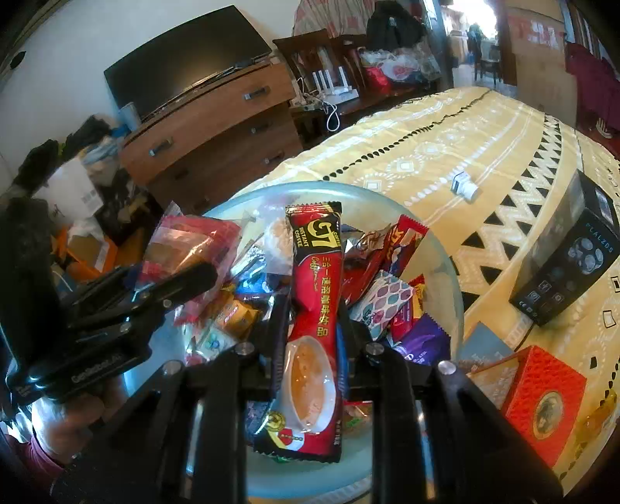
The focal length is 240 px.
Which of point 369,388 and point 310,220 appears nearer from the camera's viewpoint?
point 369,388

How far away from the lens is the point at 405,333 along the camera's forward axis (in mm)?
167

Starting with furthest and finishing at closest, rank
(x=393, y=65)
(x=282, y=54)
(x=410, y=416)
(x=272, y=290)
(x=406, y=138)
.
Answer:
(x=393, y=65), (x=282, y=54), (x=406, y=138), (x=272, y=290), (x=410, y=416)

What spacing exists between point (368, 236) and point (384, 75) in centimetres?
173.2

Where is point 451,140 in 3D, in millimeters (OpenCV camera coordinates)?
(378, -273, 487)

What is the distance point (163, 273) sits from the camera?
0.445ft

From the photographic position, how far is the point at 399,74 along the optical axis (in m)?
1.29

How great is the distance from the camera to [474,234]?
1.028 feet

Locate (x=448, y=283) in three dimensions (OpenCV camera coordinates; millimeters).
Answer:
(121, 31, 173)

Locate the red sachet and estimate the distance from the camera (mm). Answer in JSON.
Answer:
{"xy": [315, 310], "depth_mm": 106}

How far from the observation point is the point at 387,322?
18.2cm

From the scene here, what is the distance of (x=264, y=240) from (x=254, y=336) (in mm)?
174

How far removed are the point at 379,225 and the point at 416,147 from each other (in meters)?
0.38

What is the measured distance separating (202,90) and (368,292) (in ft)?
3.35

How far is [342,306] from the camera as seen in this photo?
10.8 centimetres

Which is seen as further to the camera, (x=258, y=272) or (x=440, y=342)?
(x=258, y=272)

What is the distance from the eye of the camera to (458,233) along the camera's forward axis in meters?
0.32

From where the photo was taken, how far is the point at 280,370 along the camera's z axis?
78 mm

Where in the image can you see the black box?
(570, 252)
